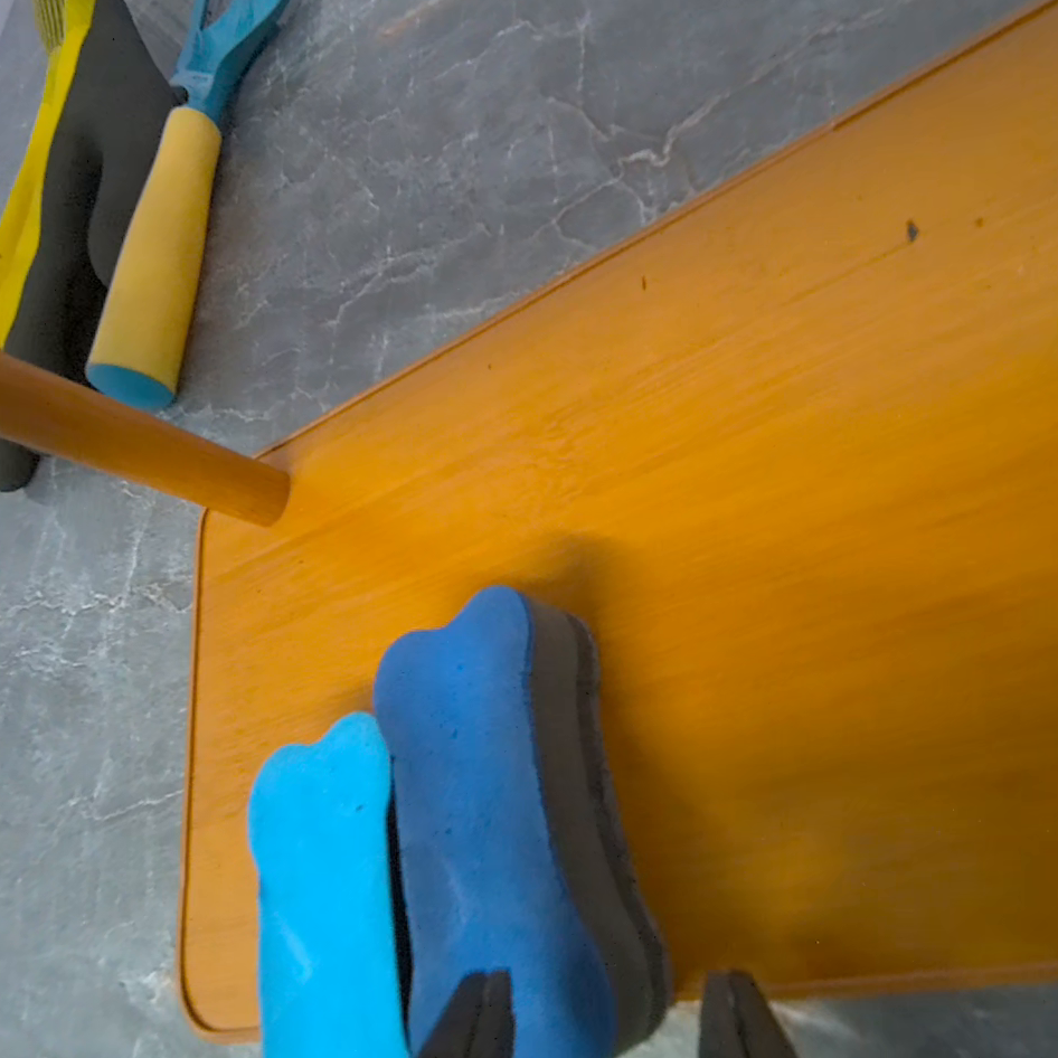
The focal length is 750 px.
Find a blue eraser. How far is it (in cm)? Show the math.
Location: (513, 851)
Edges: (400, 849), (619, 826)
Apparent size = √((619 − 400)² + (849 − 826)²) = 220 px
Actual size ≈ 3.6 cm
Depth = focal length × actual size ÷ apparent size = 750 × 3.6 ÷ 220 = 12.3 cm
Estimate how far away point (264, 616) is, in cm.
20.2
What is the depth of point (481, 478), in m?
0.171
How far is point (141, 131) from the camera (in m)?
0.272
